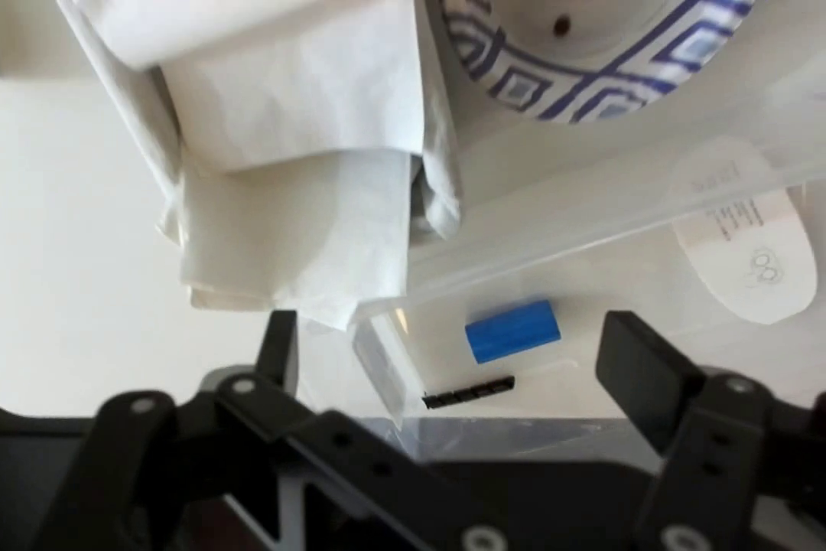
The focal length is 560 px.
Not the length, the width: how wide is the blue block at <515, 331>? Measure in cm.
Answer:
approximately 3.0 cm
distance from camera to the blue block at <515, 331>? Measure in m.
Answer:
approximately 0.407 m
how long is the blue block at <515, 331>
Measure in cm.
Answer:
approximately 6.3 cm
